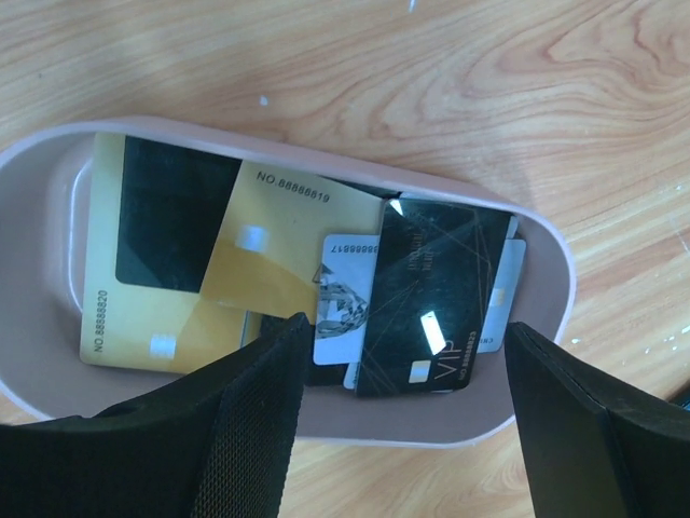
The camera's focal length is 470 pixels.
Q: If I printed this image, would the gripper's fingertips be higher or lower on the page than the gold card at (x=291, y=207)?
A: The gripper's fingertips are lower in the image.
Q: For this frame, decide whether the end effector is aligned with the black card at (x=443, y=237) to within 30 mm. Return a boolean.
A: true
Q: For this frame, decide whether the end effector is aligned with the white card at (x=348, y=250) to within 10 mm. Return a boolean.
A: false
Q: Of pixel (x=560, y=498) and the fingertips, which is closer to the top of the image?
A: The fingertips are closer to the top edge than pixel (x=560, y=498).
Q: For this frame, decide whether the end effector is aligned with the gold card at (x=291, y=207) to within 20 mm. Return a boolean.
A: false
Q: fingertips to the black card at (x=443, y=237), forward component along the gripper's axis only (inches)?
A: 1.6 in in the pointing direction.
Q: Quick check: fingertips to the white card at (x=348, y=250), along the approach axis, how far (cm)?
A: About 3.1 cm, forward only.
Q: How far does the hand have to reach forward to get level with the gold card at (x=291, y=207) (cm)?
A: Approx. 3.5 cm.
